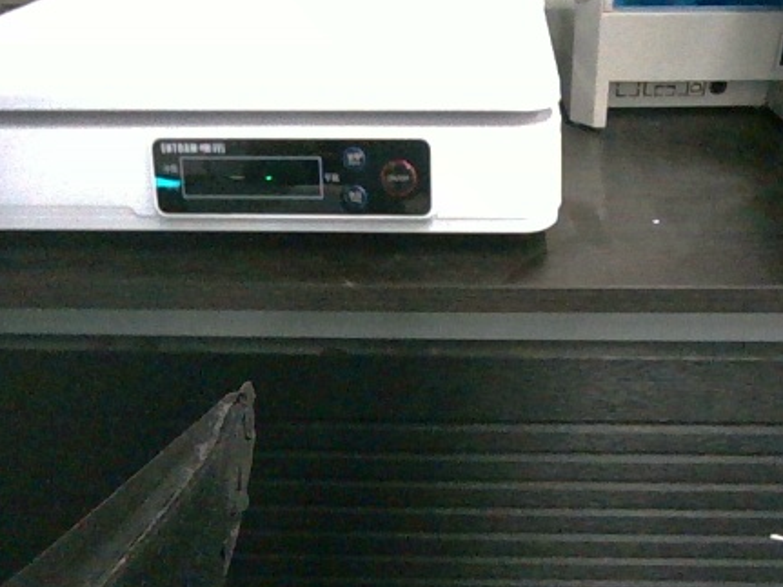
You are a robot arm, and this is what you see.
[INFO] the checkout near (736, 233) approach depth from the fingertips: 27.4cm
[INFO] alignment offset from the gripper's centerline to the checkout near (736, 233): 12.9cm to the right; 12.3cm down
